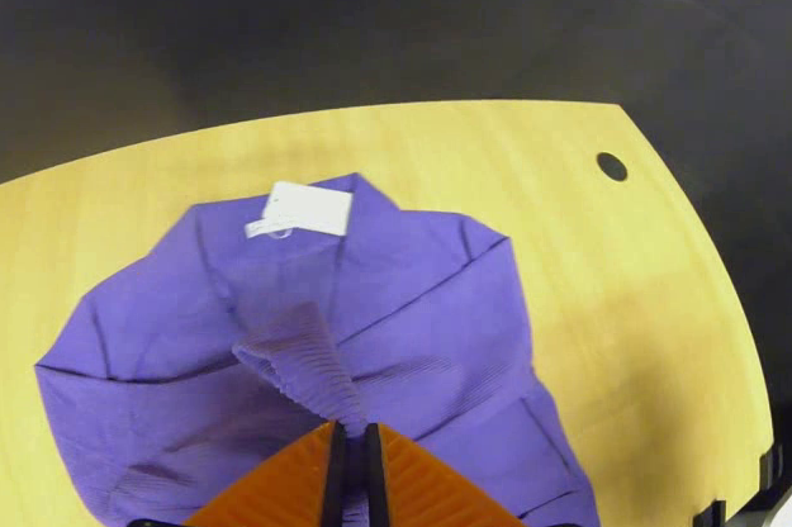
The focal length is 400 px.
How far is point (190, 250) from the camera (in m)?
0.336
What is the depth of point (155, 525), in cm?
6.3
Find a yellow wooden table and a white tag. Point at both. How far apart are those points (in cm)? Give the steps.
Yellow wooden table: pixel (663, 312), depth ~ 34.3 cm
White tag: pixel (299, 208), depth ~ 36.0 cm
Offset in the image plane ~ 39.7 cm
Depth offset = 36.0 - 34.3 = 1.7 cm
Straight-line distance = sqrt(offset in the image plane**2 + depth offset**2) = sqrt(39.7**2 + 1.7**2) = 39.7 cm
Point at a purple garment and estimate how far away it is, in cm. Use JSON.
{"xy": [425, 338], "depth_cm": 29.9}
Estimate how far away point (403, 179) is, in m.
0.395
